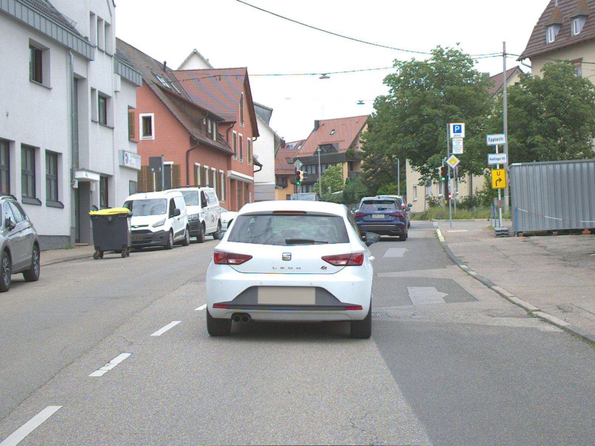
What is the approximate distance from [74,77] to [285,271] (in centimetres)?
3136

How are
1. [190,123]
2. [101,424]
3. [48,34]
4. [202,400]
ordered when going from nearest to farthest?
[101,424]
[202,400]
[48,34]
[190,123]

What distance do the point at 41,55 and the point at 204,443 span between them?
3267 cm

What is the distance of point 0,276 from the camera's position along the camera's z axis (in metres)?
20.9

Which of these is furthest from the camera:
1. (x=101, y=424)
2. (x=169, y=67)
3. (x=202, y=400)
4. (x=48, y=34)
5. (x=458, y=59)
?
(x=458, y=59)

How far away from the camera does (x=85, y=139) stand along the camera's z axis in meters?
43.0

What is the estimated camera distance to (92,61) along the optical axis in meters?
44.4

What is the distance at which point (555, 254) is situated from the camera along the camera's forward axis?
2954cm

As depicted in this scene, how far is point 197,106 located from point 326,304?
182ft

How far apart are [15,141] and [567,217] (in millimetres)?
16442

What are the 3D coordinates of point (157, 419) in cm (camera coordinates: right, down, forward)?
(-95, 132, 864)

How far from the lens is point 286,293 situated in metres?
12.3

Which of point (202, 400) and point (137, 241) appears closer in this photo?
point (202, 400)

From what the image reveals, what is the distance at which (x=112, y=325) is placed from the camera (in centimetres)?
1507

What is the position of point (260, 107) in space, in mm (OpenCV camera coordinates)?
(-2296, -7186, 79806)

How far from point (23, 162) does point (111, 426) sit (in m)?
30.0

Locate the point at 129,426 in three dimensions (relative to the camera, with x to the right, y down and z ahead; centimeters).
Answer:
(-110, 132, 838)

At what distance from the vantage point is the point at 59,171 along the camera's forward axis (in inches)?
1627

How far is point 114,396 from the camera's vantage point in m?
9.59

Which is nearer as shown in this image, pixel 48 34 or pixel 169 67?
pixel 48 34

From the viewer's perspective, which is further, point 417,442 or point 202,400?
point 202,400

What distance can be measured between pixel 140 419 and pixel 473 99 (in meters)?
72.5

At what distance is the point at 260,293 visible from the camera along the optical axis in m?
12.4
